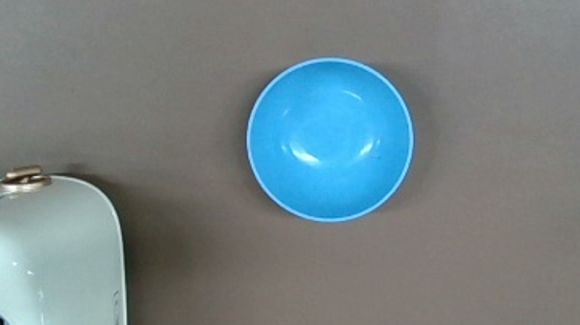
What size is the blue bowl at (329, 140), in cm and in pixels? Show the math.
Real size ~ 13.8 cm
Edge pixels: (245, 140), (414, 140)
Size in the image = 414 - 245 = 169 px
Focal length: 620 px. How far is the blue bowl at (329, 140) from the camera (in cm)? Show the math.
Depth = focal length * real size / size in the image = 620 * 13.8 / 169 = 50.6 cm
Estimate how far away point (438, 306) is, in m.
0.58
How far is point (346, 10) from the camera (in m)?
0.54
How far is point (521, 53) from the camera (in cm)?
55.1
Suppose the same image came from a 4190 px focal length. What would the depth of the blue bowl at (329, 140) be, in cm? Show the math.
Depth = focal length * real size / size in the image = 4190 * 13.8 / 169 = 342.1 cm
